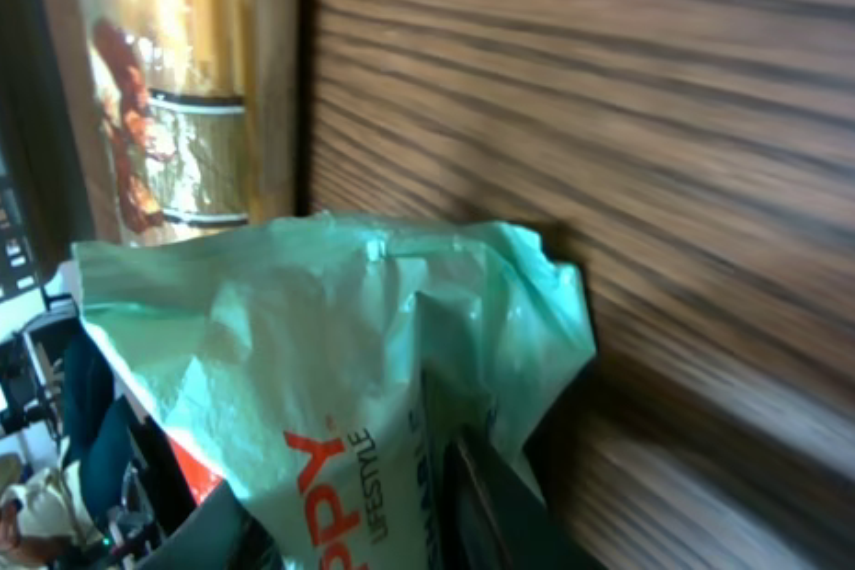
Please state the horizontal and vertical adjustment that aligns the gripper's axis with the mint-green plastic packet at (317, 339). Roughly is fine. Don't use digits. left: one centimetre, then up: three centimetres
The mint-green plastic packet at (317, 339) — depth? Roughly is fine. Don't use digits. eight centimetres
